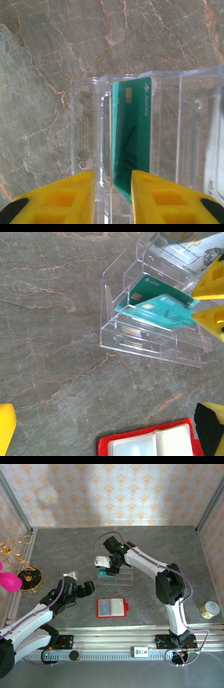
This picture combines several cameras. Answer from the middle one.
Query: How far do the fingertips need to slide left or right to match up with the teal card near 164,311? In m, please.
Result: Right 0.063 metres.
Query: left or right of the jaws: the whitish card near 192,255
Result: Right.
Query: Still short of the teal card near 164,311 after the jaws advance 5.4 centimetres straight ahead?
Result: Yes.
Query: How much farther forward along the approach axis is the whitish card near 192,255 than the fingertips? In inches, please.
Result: 6.2 inches.
